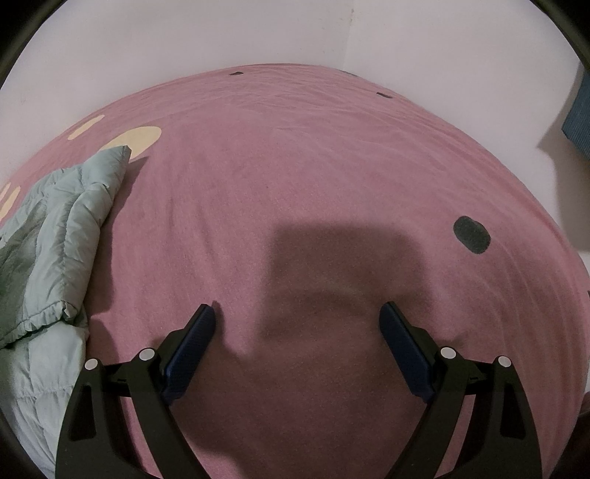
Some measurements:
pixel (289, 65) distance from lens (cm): 51.7
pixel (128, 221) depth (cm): 12.7
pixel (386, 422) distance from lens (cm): 7.2
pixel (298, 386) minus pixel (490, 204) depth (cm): -10.2
